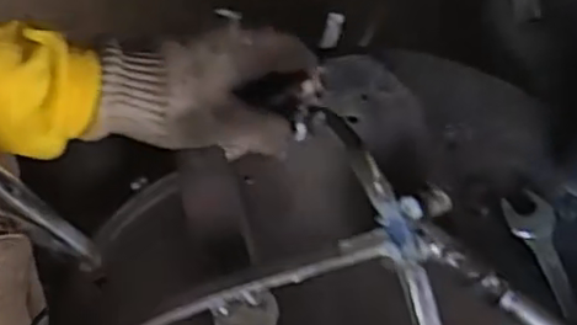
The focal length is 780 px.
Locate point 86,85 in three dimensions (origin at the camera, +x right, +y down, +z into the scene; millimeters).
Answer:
(-111, -42, 419)

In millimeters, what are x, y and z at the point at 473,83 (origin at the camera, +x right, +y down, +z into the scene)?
(137, -60, 598)

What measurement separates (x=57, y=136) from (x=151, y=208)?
9.9 cm

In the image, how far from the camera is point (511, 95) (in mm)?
586

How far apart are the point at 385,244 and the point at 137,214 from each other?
0.184 m

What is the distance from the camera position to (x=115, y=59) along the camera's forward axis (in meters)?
0.438

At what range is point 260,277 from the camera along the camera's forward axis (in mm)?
372

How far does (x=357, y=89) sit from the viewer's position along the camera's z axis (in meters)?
0.558

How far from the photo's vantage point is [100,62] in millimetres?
436

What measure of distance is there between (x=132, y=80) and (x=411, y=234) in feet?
0.588

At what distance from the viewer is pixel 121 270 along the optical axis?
47.7cm

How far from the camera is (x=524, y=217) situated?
547 mm

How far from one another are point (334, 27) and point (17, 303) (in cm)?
93.2

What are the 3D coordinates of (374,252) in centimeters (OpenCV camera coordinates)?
(4.1, 4.4, 38.2)

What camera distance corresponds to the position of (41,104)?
1.340 feet

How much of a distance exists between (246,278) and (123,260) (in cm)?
13.6

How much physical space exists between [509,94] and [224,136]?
24.2 centimetres

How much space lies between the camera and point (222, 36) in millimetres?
463
